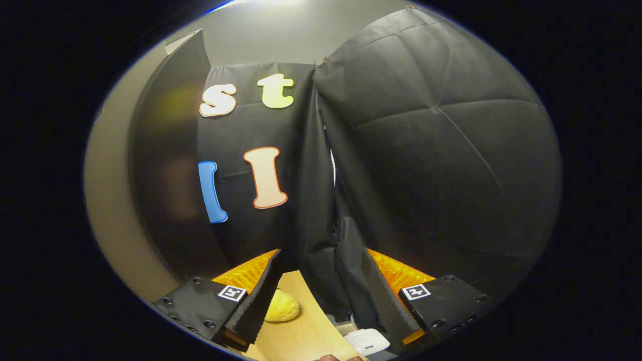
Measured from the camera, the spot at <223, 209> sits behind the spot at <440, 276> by 28.5 centimetres.
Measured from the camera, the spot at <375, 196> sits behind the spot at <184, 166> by 23.5 centimetres.
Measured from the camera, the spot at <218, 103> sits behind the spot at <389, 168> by 9.4 centimetres.
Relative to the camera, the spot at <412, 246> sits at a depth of 41.0 centimetres.
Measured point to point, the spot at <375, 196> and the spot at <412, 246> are 23.6 centimetres apart.
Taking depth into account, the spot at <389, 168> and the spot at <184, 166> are 57.2 centimetres apart.
